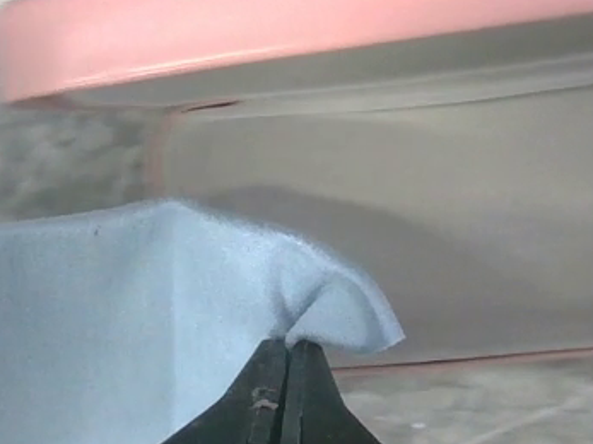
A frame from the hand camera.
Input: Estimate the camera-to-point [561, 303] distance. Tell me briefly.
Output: About 18.4 cm.
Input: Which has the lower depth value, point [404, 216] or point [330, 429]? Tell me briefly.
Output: Point [330, 429].
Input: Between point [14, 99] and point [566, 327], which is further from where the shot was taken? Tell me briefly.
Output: Point [566, 327] is the more distant one.
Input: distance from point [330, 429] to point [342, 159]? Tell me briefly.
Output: That's roughly 10.0 cm.
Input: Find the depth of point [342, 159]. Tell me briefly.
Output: Looks like 18.5 cm.
